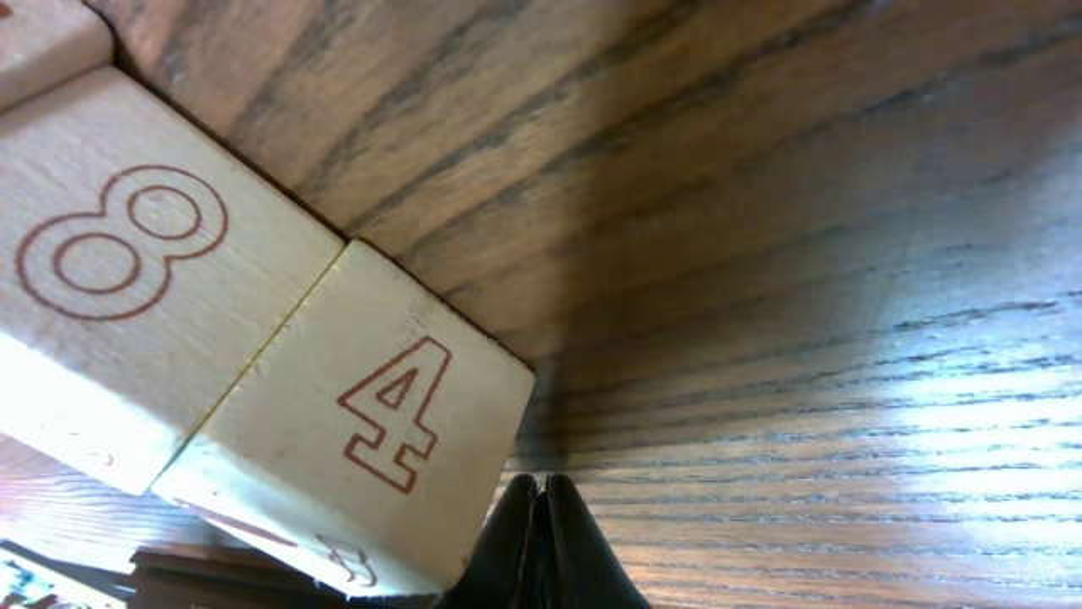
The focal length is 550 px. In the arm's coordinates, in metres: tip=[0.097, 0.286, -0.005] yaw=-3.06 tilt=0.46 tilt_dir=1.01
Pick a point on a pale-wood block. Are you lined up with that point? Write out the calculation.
Pale-wood block: at (54, 34)
Where the gripper would land: (543, 476)
Error right in the image: about -0.048 m
Error up in the image: about 0.073 m
Image right, in the arm's axes = (cos(yaw), sin(yaw)) = (cos(-3.06), sin(-3.06)) = (-0.997, -0.082)
Image up, in the arm's axes = (-sin(yaw), cos(yaw)) = (0.082, -0.997)
Move = error right * image right + error up * image up = -0.048 * (-0.997, -0.082) + 0.073 * (0.082, -0.997) = (0.054, -0.069) m
Goal = tip + move = (0.097, 0.286) + (0.054, -0.069) = (0.151, 0.217) m
Length of the move = sqrt(0.054^2 + (-0.069)^2) = 0.088 m
Lined up (within 0.02 m)? 0.088 >= 0.02, so no
